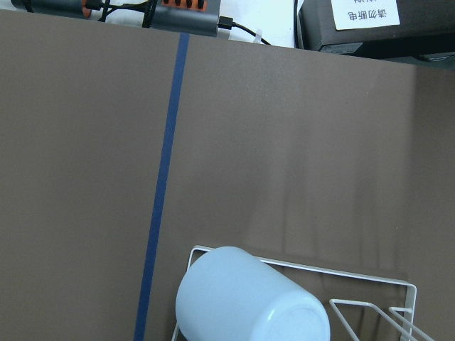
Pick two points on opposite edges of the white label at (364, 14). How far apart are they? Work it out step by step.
Real size ~ 8.0 cm
Opposite edges: (333, 14), (398, 14)
Size in pixels = 398 - 333 = 65 px
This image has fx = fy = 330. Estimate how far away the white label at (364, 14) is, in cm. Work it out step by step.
Depth = focal length * real size / size in pixels = 330 * 8.0 / 65 = 40.6 cm
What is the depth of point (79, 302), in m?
0.33
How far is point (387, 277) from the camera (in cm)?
34.0
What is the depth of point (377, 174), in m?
0.35
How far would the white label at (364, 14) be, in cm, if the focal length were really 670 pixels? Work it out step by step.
Depth = focal length * real size / size in pixels = 670 * 8.0 / 65 = 82.5 cm
